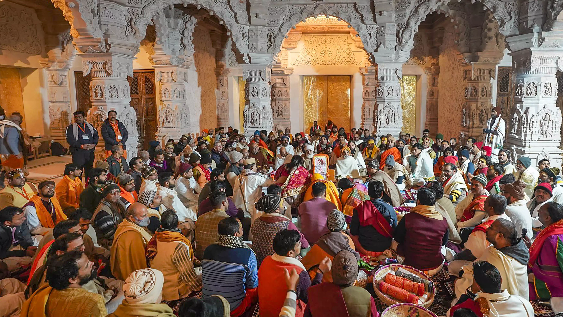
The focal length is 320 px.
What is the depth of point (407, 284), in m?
2.785
